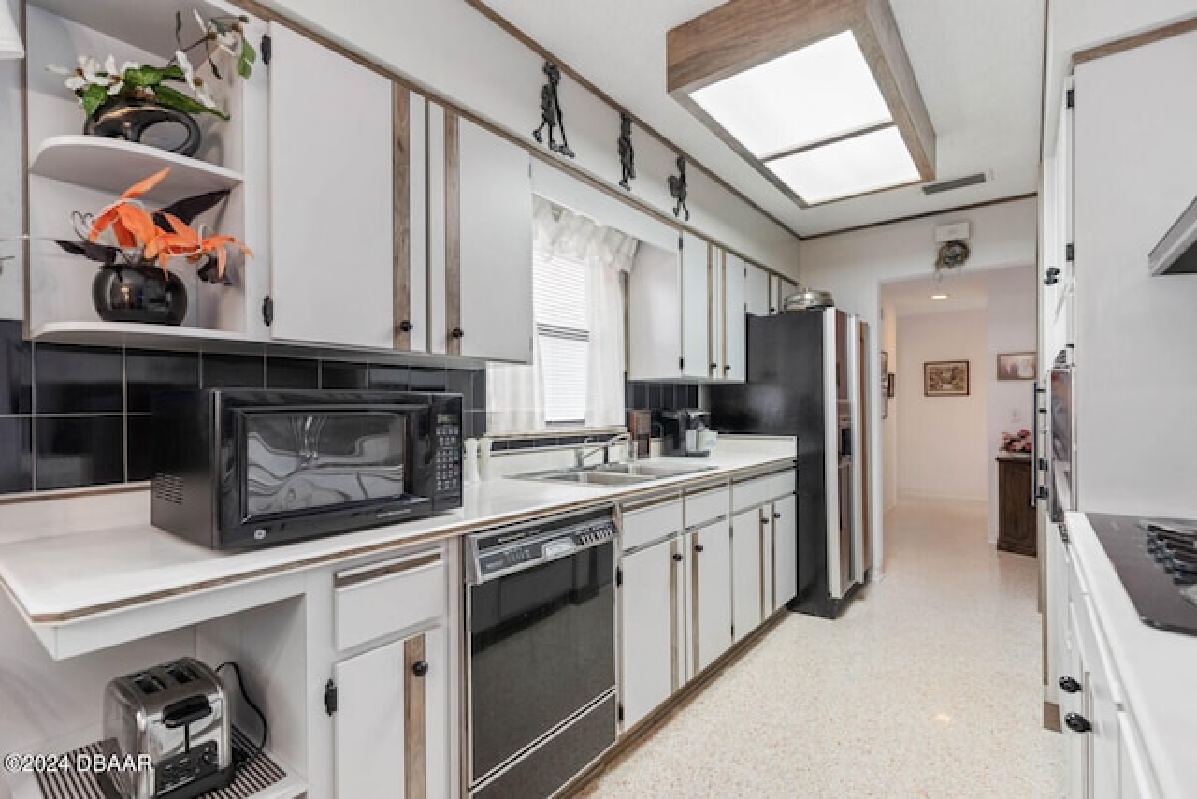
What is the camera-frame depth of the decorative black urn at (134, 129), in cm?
134.3
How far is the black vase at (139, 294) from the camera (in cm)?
128.1
